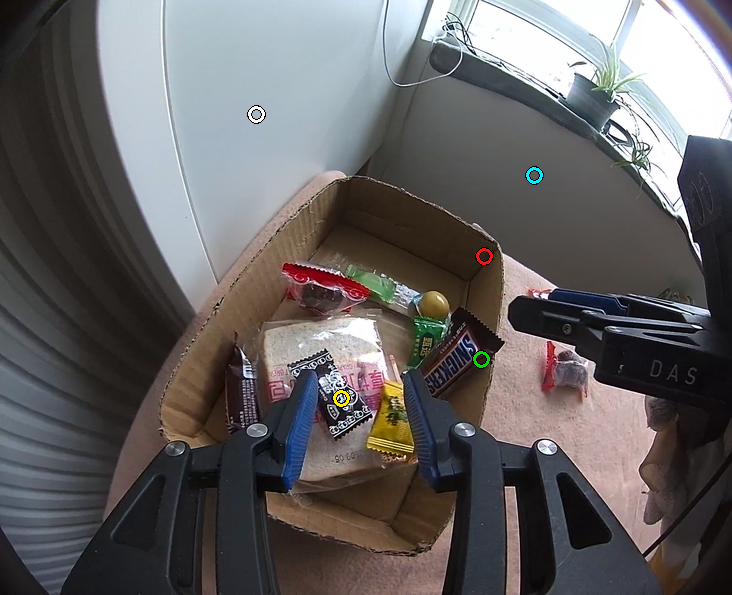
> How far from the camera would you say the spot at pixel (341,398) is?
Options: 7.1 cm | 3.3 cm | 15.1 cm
15.1 cm
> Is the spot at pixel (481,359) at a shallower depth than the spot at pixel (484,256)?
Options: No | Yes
Yes
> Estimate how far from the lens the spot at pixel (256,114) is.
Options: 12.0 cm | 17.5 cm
17.5 cm
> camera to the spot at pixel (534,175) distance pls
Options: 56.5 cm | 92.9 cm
56.5 cm
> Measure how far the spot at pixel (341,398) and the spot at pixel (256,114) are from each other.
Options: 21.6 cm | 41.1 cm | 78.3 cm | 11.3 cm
21.6 cm
